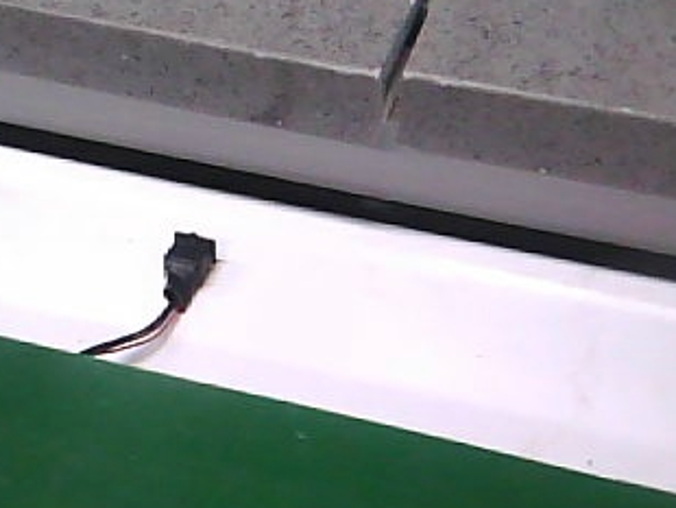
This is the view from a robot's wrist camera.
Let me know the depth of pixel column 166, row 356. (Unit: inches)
Looking through the camera, pixel column 166, row 356 is about 19.0 inches away.
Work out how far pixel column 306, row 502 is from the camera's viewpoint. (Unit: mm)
Pixel column 306, row 502 sits 351 millimetres from the camera.
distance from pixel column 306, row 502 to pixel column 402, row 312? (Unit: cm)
Pixel column 306, row 502 and pixel column 402, row 312 are 17.3 centimetres apart.
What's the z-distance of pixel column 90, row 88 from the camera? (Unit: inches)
Pixel column 90, row 88 appears at a camera distance of 21.0 inches.
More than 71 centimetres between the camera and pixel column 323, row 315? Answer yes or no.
No.
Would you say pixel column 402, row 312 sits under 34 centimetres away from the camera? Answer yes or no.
No.
